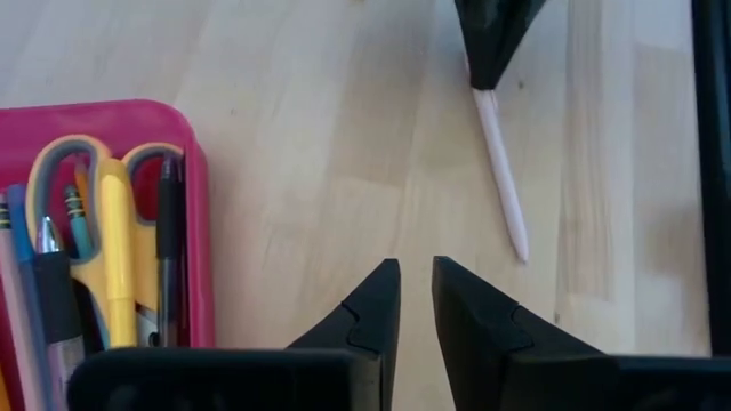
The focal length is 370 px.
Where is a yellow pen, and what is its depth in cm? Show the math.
Location: (115, 184)
Endpoints: (104, 253), (131, 252)
Size in pixels = √((131 - 104)² + (253 - 252)²) = 27 px
Actual size ≈ 1.2 cm
Depth = focal length × actual size / size in pixels = 370 × 1.2 / 27 = 16.4 cm
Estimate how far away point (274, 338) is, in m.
0.18
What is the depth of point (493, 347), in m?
0.06
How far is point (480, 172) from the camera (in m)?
0.22
